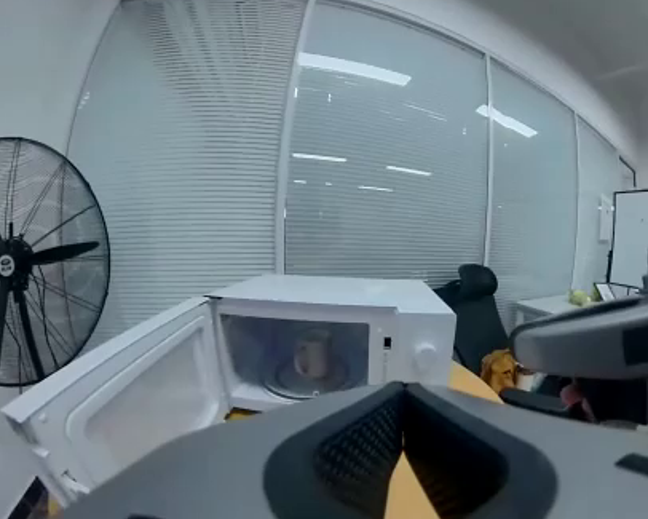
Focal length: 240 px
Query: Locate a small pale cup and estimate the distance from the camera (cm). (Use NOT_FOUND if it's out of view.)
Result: [308, 360], 49.8 cm
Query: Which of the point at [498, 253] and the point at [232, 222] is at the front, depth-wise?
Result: point at [232, 222]
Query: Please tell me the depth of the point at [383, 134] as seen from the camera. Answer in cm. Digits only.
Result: 102.3
